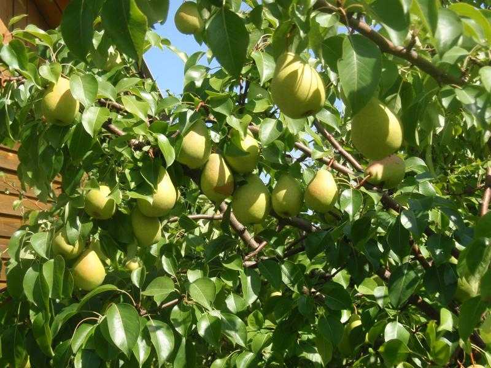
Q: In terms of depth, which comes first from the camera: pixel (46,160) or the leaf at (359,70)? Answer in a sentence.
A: The leaf at (359,70) is in front.
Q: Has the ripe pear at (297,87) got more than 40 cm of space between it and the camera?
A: Yep
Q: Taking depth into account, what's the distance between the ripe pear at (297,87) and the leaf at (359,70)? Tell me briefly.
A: 15 cm
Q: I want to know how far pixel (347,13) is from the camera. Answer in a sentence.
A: The camera is 102 cm from pixel (347,13).
